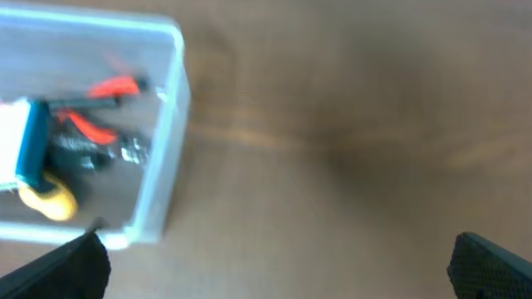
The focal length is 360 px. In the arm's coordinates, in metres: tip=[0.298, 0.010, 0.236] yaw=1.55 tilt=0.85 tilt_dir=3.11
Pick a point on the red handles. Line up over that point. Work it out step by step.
Red handles: at (113, 86)
Spot straight below the gripper: (270, 282)
Error right in the picture ≈ -0.166 m
Error up in the picture ≈ 0.184 m
Picture right, in the arm's axes = (cos(yaw), sin(yaw)) = (cos(1.55), sin(1.55)) = (0.021, 1.000)
Picture up, in the arm's axes = (-sin(yaw), cos(yaw)) = (-1.000, 0.021)
Move = error right * picture right + error up * picture up = -0.166 * (0.021, 1.000) + 0.184 * (-1.000, 0.021) = (-0.187, -0.162) m
New position = tip + move = (0.298, 0.010) + (-0.187, -0.162) = (0.111, -0.152) m
Length of the move = sqrt((-0.187)^2 + (-0.162)^2) = 0.247 m
Lined up to begin with (within 0.02 m)? 0.247 >= 0.02, so no
